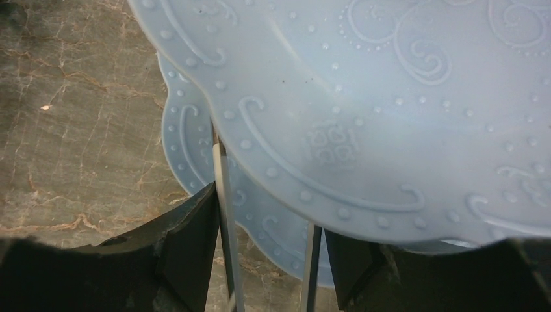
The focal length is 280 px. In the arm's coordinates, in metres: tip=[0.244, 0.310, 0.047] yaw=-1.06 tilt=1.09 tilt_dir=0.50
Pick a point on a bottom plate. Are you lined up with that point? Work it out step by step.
Bottom plate: at (276, 227)
Spot straight below the gripper: (271, 188)
Error right in the image ≈ 0.004 m
Error up in the image ≈ -0.022 m
Image right, in the arm's axes = (cos(yaw), sin(yaw)) = (cos(-1.06), sin(-1.06)) = (0.489, -0.872)
Image up, in the arm's axes = (-sin(yaw), cos(yaw)) = (0.872, 0.489)
Move = error right × image right + error up × image up = 0.004 × (0.489, -0.872) + (-0.022) × (0.872, 0.489) = (-0.017, -0.014) m
Goal = tip + move = (0.244, 0.310) + (-0.017, -0.014) = (0.227, 0.296) m
Length of the move = √((-0.017)² + (-0.014)²) = 0.022 m
Lined up (within 0.02 m)? 0.022 ≥ 0.02, so no
